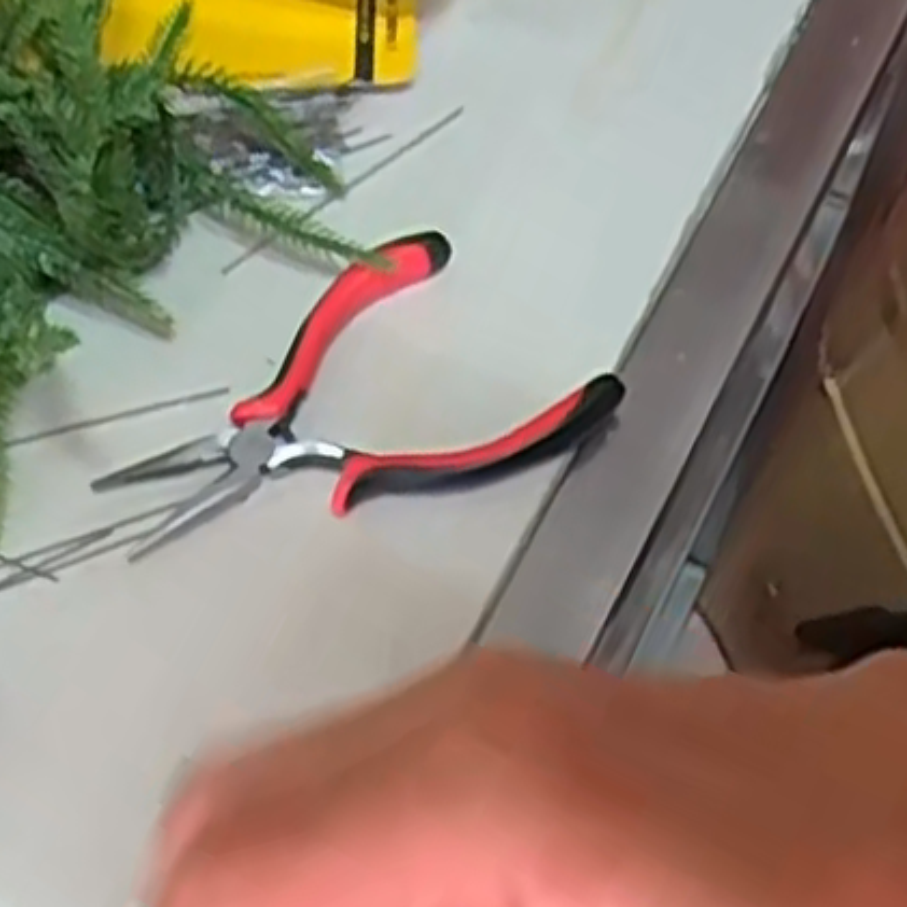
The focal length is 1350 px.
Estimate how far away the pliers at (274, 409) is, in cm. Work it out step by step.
Opposite edges: (94, 489), (623, 385)
Physical size across the line of sight ~ 15.2 cm
Size in pixels = sqrt((623 - 94)**2 + (489 - 385)**2) = 539 px
Depth = focal length * physical size / size in pixels = 1350 * 15.2 / 539 = 38.1 cm
